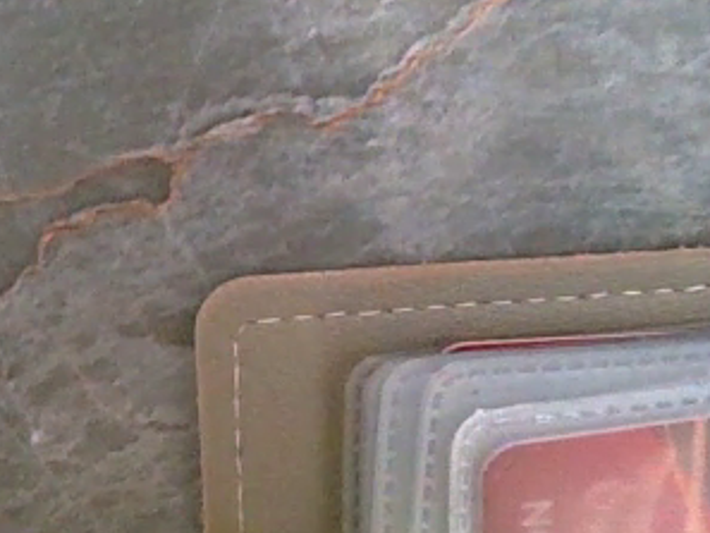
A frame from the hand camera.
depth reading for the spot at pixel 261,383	0.087 metres.
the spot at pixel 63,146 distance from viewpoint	0.077 metres.
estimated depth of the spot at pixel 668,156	0.091 metres.
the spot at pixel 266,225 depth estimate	0.083 metres.
